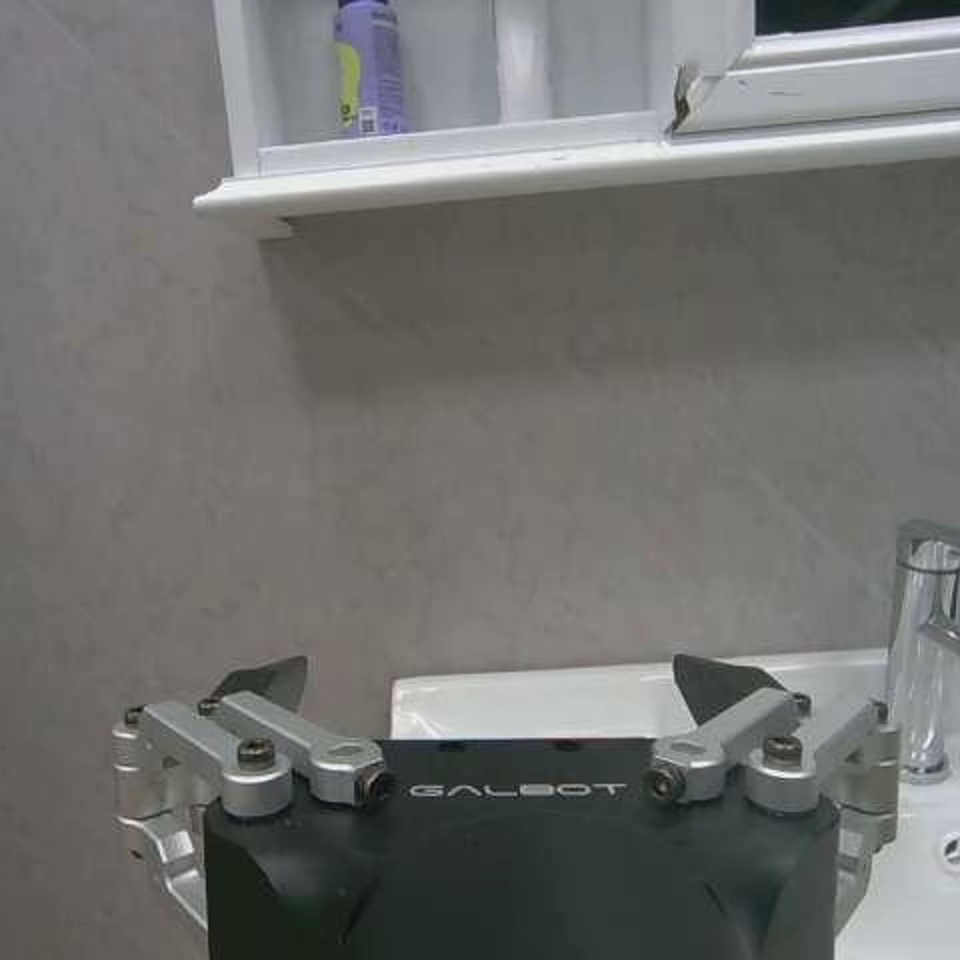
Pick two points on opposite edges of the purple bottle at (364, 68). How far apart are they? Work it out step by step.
Physical size ≈ 4.0 cm
Edge pixels: (341, 70), (401, 65)
Size in pixels = √((401 − 341)² + (70 − 65)²) = 60 px
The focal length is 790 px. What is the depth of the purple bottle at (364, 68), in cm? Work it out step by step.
Depth = focal length × physical size / size in pixels = 790 × 4.0 / 60 = 52.7 cm
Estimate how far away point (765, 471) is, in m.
0.627
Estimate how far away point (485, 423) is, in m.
0.630
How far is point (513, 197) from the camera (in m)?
0.594
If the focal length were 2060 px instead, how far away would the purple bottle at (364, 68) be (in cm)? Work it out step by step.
Depth = focal length × physical size / size in pixels = 2060 × 4.0 / 60 = 137.3 cm
